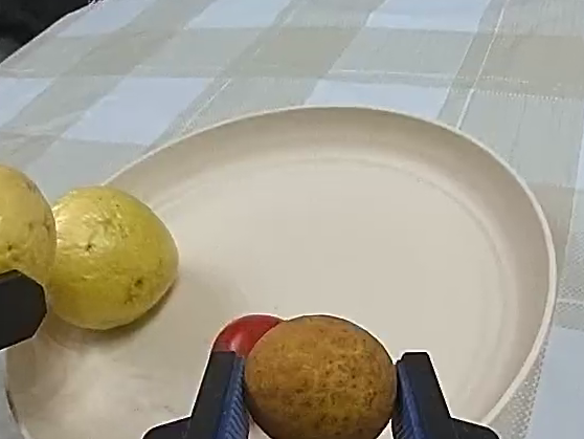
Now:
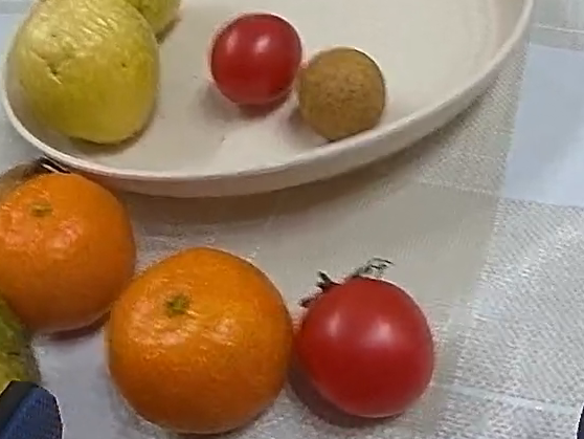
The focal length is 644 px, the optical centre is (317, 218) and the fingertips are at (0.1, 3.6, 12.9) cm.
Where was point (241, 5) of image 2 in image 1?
[241, 282]
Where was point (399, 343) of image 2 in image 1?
out of view
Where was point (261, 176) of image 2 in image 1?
out of view
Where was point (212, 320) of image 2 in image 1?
out of view
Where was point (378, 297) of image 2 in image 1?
out of view
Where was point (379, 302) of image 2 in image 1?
out of view
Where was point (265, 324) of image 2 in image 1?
out of view
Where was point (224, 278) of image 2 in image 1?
out of view
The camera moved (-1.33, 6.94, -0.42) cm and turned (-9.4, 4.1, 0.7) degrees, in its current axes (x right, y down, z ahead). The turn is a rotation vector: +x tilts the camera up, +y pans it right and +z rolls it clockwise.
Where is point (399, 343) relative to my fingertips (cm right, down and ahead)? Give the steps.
In image 1: out of view, so can't triangulate
Depth ≈ 13.7 cm
Right of the camera = (x - centre x) · depth / focal length = (399 - 317) · 13.7 / 644 = 1.7 cm
Down from the camera = (y - centre y) · depth / focal length = (343 - 218) · 13.7 / 644 = 2.7 cm
Offset = (right, down, depth) - fingertips = (1.7, 2.7, 13.7) - (0.1, 3.6, 12.9) = (1.6, -0.9, 0.8) cm
Would closing now pinch that exact spot? maybe
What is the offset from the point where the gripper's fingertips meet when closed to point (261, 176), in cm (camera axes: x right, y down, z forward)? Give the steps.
In image 1: out of view, so can't triangulate
Depth ≈ 17.2 cm
Right of the camera = (x - centre x) · depth / focal length = (261 - 317) · 17.2 / 644 = -1.5 cm
Down from the camera = (y - centre y) · depth / focal length = (176 - 218) · 17.2 / 644 = -1.1 cm
Offset = (right, down, depth) - fingertips = (-1.5, -1.1, 17.2) - (0.1, 3.6, 12.9) = (-1.6, -4.7, 4.3) cm
Would closing now pinch that exact spot? no
